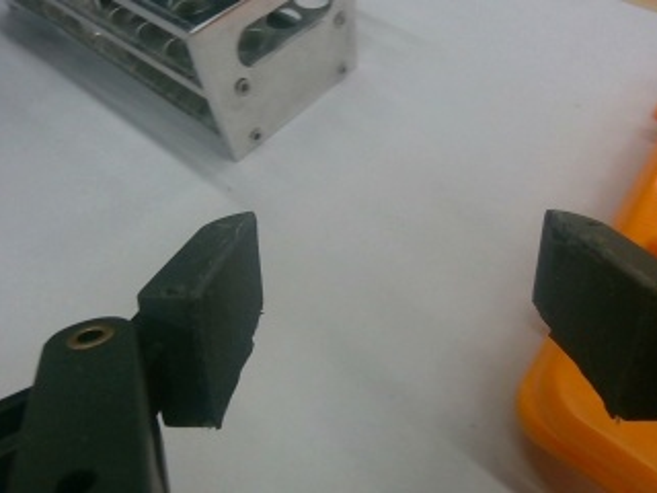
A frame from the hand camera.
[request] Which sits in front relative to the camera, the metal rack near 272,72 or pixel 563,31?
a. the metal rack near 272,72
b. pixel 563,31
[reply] a
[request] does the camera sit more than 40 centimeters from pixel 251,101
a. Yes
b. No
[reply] b
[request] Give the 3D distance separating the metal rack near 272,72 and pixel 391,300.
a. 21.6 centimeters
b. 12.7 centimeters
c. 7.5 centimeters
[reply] b
